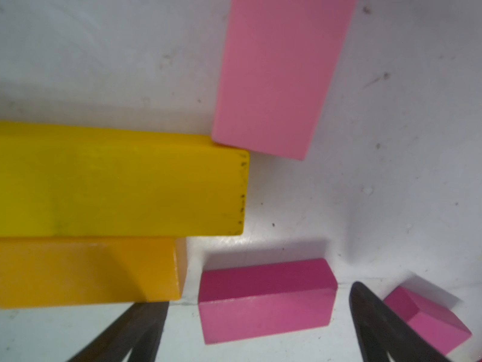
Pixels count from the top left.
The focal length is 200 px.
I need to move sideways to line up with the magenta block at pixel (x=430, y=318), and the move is 0.09 m to the right.
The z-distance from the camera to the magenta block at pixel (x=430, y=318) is 0.11 m.
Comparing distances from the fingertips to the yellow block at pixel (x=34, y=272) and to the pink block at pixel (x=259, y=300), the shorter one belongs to the pink block.
